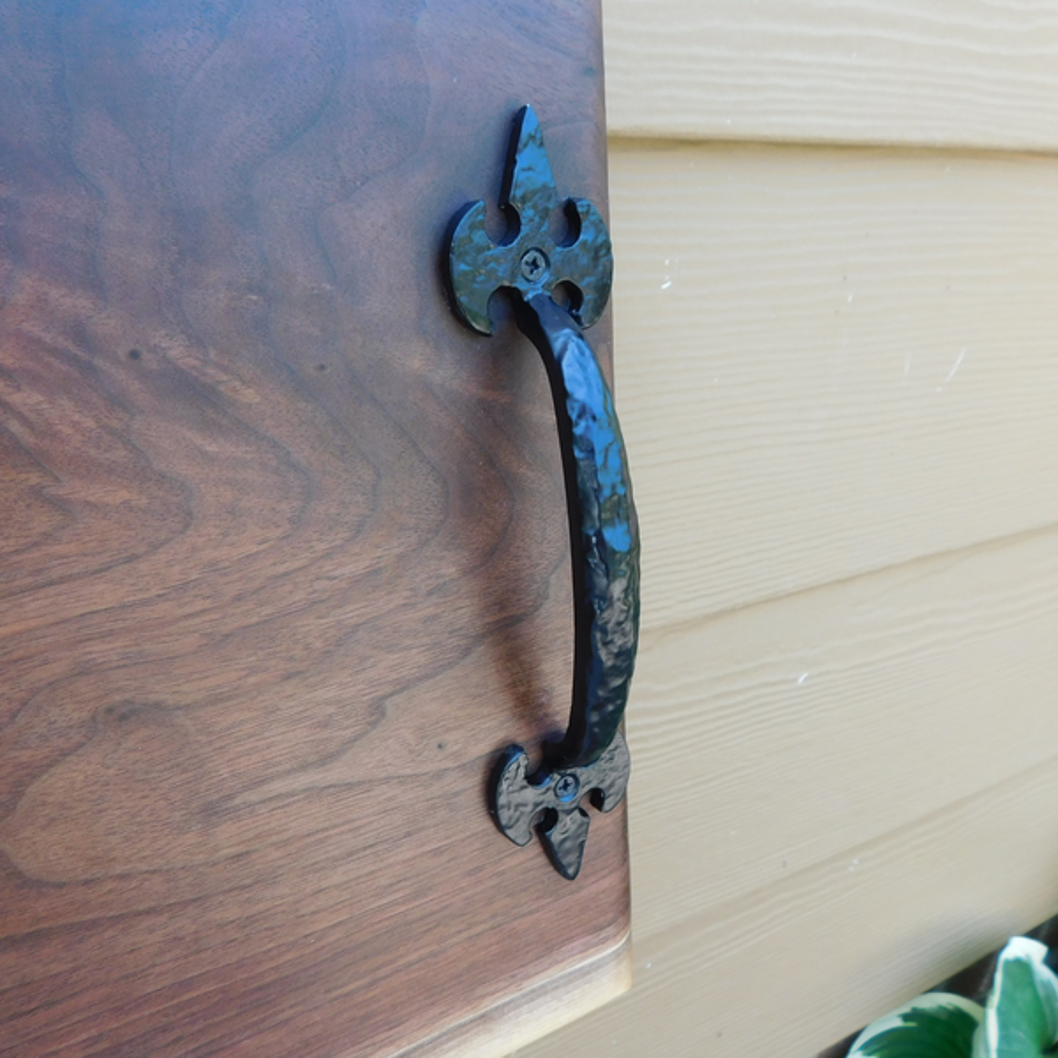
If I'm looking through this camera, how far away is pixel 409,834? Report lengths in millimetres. Roughly 330 millimetres.
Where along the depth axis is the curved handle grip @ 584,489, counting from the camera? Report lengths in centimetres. Roughly 31.4 centimetres.
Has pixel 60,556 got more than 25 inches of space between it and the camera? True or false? False.
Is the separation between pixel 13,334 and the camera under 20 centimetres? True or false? False.
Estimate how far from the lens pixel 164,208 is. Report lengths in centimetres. Roughly 27.8 centimetres.
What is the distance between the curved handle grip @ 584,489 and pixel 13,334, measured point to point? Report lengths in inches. Roughly 5.1 inches.
